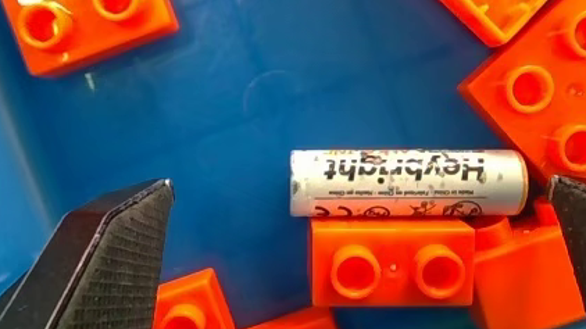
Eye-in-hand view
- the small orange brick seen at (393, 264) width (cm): 1.8
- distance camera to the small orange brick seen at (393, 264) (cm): 11.3
